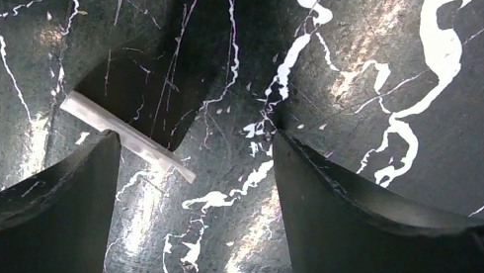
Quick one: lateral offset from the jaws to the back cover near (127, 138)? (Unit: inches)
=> 1.1 in to the left
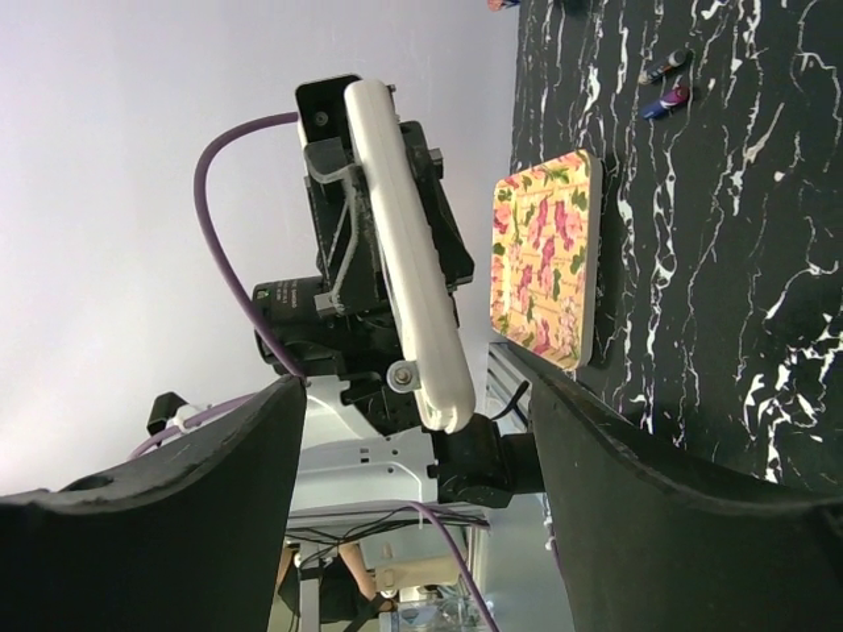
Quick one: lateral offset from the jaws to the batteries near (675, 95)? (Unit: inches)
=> 7.0 in to the right
